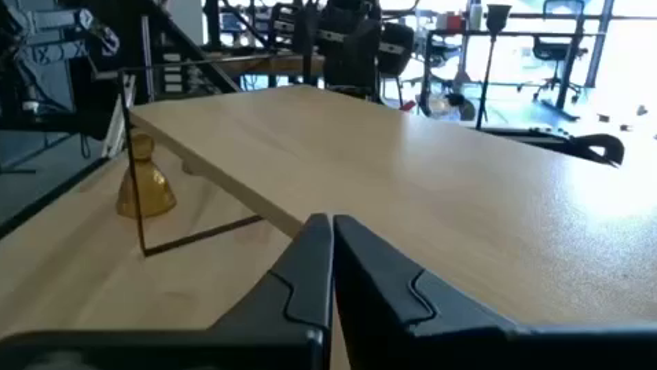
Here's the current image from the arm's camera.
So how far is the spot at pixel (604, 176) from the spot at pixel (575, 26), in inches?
About 205.9 inches.
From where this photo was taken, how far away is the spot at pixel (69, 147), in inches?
About 123.4 inches.
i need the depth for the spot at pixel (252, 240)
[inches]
About 18.3 inches.
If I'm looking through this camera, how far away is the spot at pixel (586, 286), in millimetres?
About 168 millimetres.
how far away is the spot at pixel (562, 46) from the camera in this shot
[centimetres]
About 466.2 centimetres.
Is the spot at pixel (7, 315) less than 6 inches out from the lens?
Nope.
